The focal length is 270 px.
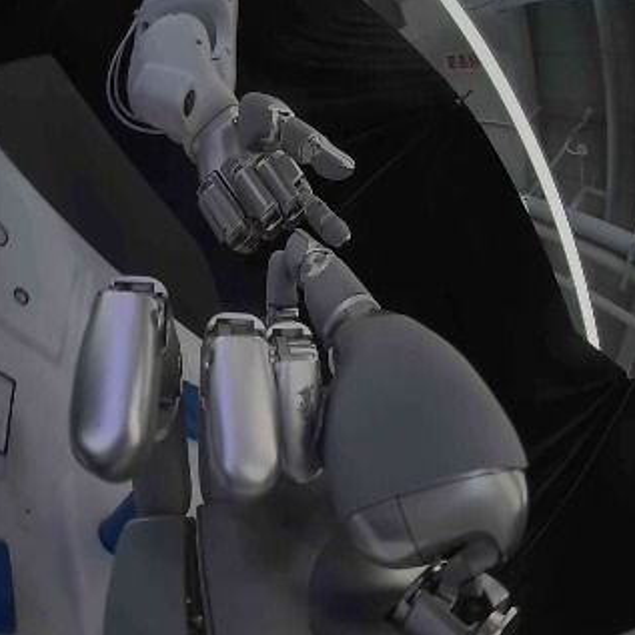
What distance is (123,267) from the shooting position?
0.995 ft

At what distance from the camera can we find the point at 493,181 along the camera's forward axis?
0.914 meters

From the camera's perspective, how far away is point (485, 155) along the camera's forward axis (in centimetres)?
91.0

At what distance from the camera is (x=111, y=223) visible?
32.0cm

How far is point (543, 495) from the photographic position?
2.175ft

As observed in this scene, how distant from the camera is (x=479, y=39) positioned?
2.925 ft

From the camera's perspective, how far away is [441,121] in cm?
88.1
